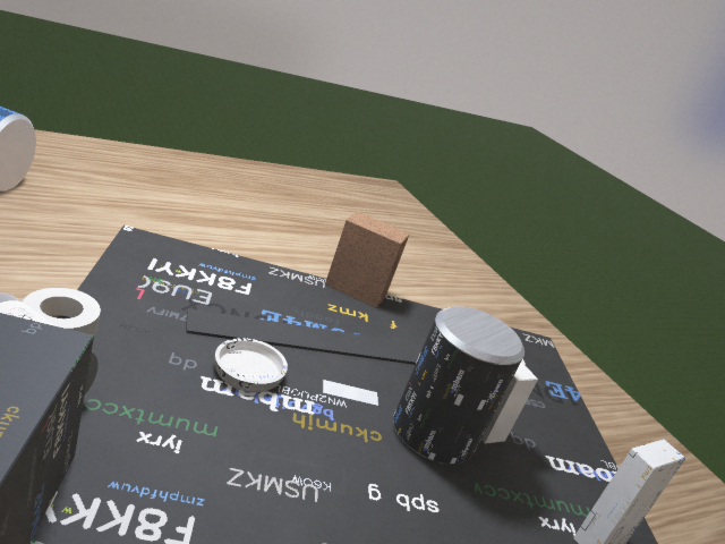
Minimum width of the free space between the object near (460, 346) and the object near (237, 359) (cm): 9.8
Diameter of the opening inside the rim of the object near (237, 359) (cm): 5.5
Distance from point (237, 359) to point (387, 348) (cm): 16.1
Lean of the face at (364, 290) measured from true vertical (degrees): 0
